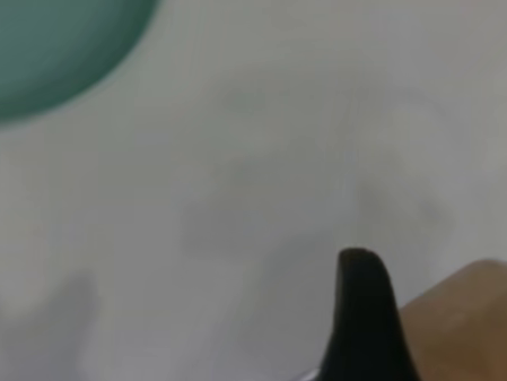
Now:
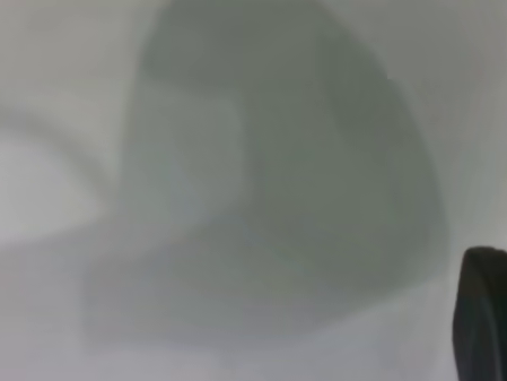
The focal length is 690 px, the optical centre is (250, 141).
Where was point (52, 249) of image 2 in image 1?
out of view
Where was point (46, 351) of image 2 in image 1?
out of view
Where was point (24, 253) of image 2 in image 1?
out of view
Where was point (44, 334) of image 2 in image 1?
out of view
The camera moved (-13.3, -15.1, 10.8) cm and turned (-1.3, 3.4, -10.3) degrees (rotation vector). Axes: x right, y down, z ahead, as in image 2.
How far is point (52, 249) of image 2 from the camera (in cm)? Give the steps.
Match in image 1: out of view, so can't triangulate
Estimated depth ~ 17.7 cm
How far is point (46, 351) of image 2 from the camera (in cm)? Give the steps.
Match in image 1: out of view, so can't triangulate
Estimated depth ~ 17.6 cm
